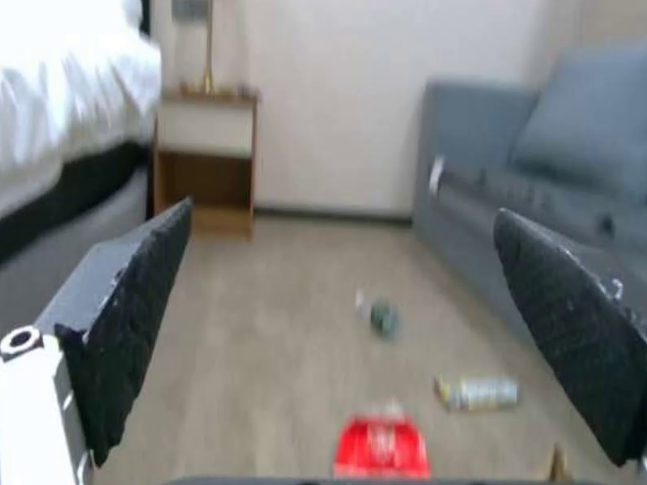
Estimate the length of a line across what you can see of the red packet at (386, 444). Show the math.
Actual size ≈ 15.2 cm
Endpoints: (337, 443), (425, 446)
Size in the image = √((425 - 337)² + (446 - 443)²) = 88 px
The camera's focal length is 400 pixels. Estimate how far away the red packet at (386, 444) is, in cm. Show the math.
Depth = focal length × actual size / size in the image = 400 × 15.2 / 88 = 69.1 cm
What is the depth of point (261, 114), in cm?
190.5
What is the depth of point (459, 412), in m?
0.86
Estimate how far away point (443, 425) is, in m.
0.82
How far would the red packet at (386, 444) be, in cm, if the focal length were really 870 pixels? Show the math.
Depth = focal length × actual size / size in the image = 870 × 15.2 / 88 = 150.3 cm
